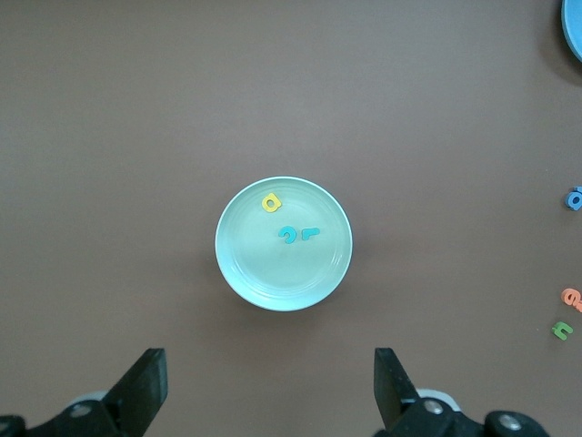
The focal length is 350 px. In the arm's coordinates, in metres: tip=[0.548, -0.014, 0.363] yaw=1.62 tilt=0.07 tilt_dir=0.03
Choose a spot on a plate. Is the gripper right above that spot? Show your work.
Plate: at (284, 232)
Going straight down, the gripper lands at: (287, 226)
Offset right in the picture ≈ -0.005 m
Offset up in the picture ≈ -0.009 m
Picture right, in the arm's axes = (cos(yaw), sin(yaw)) = (cos(1.62), sin(1.62)) = (-0.049, 0.999)
Picture up, in the arm's axes = (-sin(yaw), cos(yaw)) = (-0.999, -0.049)
Move = offset right · picture right + offset up · picture up = -0.005 · (-0.049, 0.999) + (-0.009) · (-0.999, -0.049) = (0.009, -0.005) m
Target = tip + move = (0.548, -0.014) + (0.009, -0.005) = (0.557, -0.019) m
Distance to move = √(0.009² + (-0.005)²) = 0.010 m
Lined up (within 0.02 m)? 0.010 < 0.02, so yes
